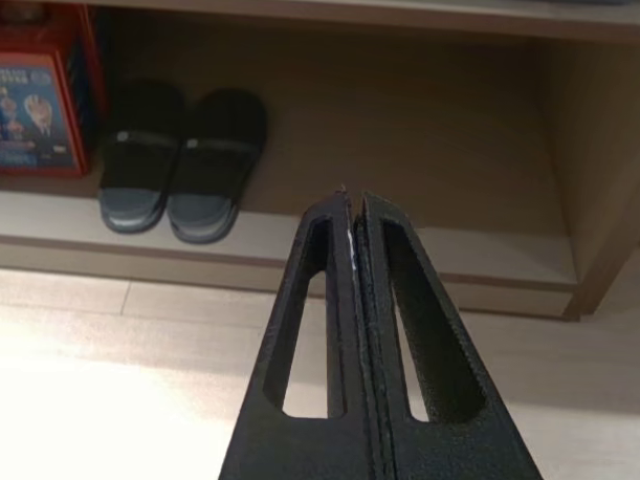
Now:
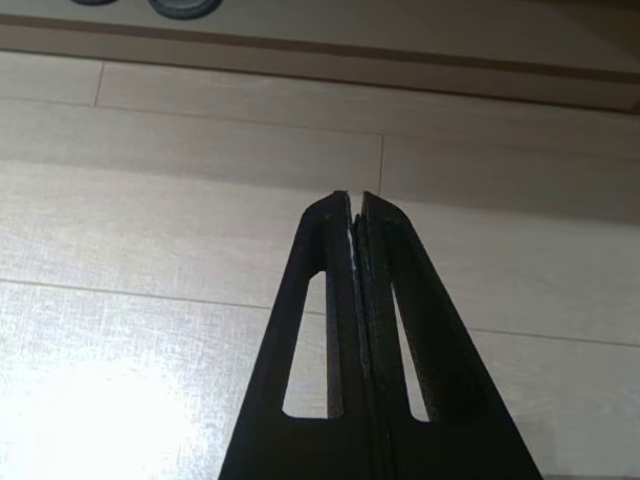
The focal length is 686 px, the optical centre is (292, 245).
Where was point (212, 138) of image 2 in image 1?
[217, 340]
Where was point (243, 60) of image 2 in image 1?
[245, 277]
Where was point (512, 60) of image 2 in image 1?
[458, 273]
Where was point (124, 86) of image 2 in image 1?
[146, 299]
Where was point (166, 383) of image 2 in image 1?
out of view
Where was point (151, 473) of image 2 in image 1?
out of view
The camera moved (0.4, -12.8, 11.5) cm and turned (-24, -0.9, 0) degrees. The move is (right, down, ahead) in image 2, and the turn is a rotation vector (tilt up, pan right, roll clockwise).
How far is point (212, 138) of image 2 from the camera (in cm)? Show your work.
Match in image 1: (217, 340)
Lens distortion: small
Corrected for the turn = (217, 340) rotated by (24, 0.9, 0) degrees = (226, 47)
Parallax in y = 47 - 138 = -91 px
Pixels from centre = 47 - 245 = -198 px
Depth = (focal length · move down - pixels from centre · move ahead) / parallax = (686 · (-12.8) - (-198) · 11.5) / (-91) = (-8780.8 - (-2277)) / (-91) = -6503.8 / (-91) = 71.5 cm
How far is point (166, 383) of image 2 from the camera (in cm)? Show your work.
Match in image 1: out of view, so can't triangulate
Estimated depth ≈ 64.8 cm
